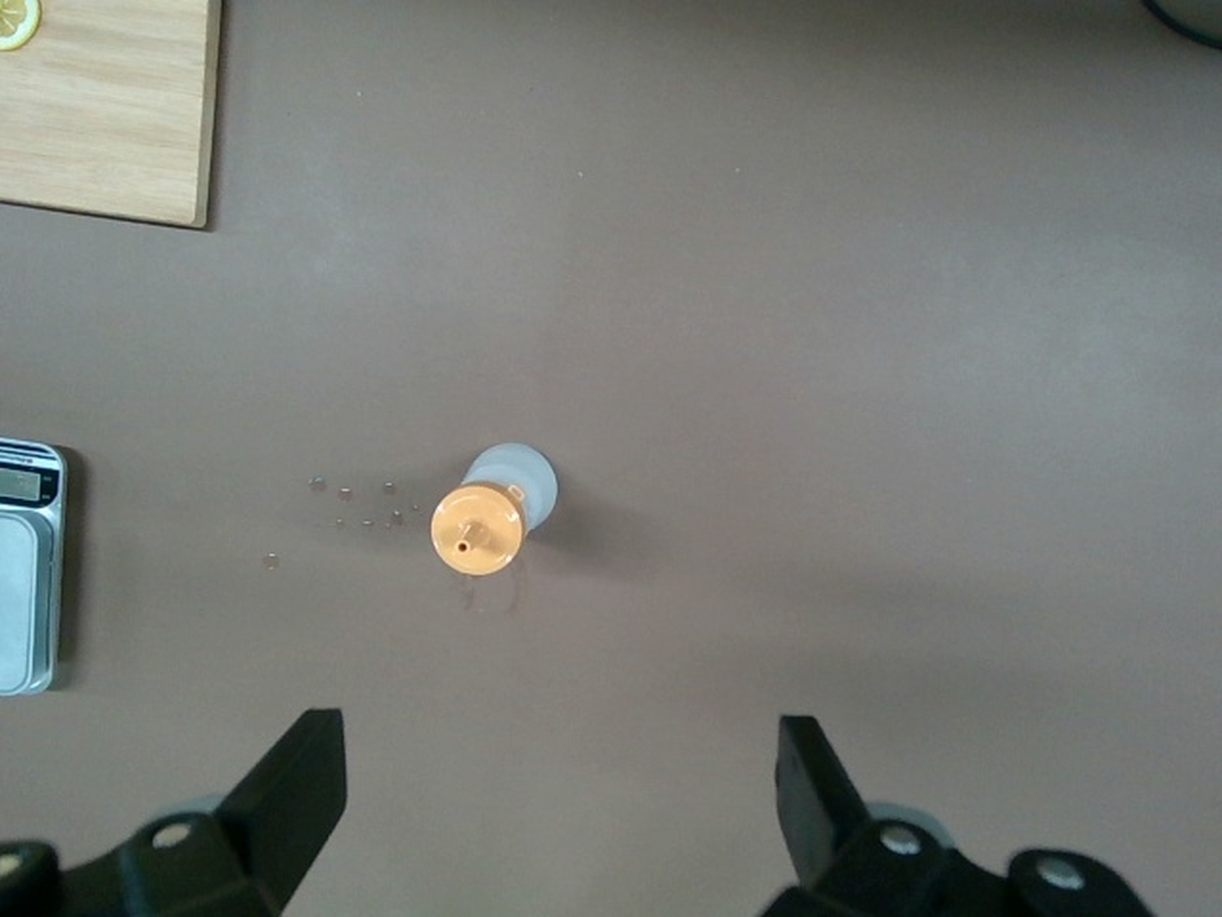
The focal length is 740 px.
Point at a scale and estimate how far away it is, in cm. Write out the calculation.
Location: (31, 467)
Endpoints: (33, 444), (33, 692)
Size in the image = 692 - 444 = 248 px
Physical size ≈ 19.6 cm
Depth = focal length × physical size / size in the image = 740 × 19.6 / 248 = 58.5 cm
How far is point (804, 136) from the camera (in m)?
0.551
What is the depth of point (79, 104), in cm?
53.7
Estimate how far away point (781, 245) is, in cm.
56.1
